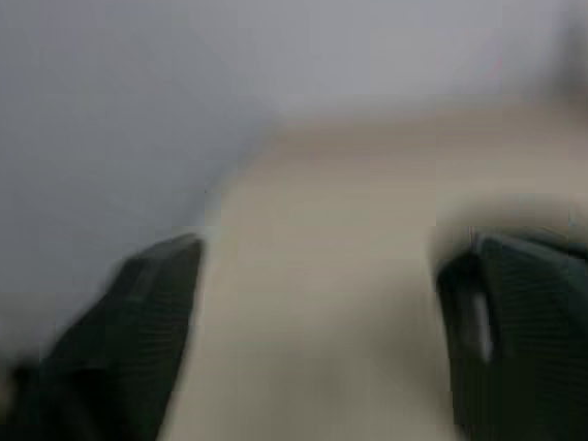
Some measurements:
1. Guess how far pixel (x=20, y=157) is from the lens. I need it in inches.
34
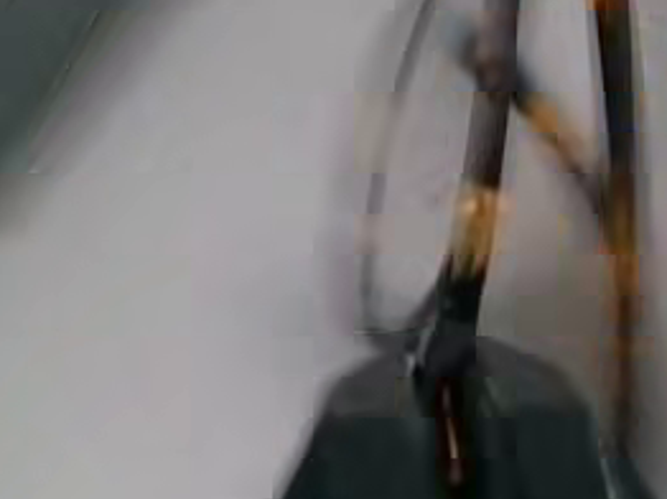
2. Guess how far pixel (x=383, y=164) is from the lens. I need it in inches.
5
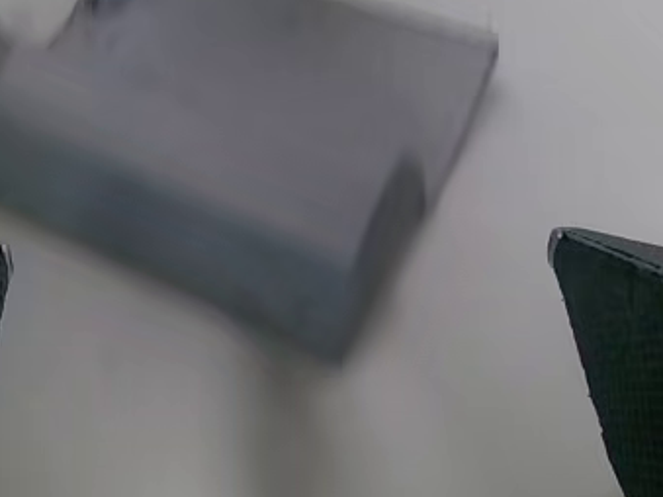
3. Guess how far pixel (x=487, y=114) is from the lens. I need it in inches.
10
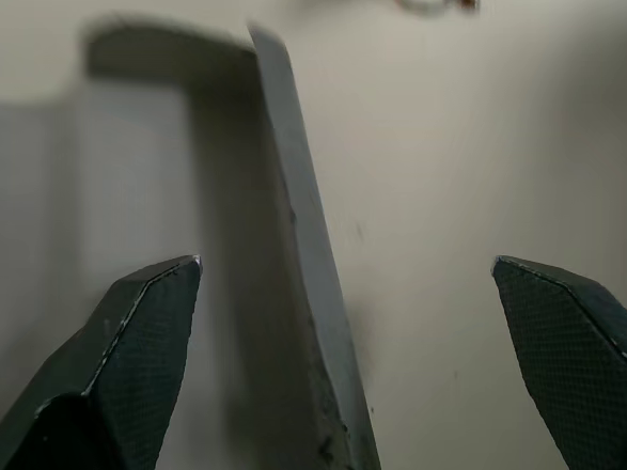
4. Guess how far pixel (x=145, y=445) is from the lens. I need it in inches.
3
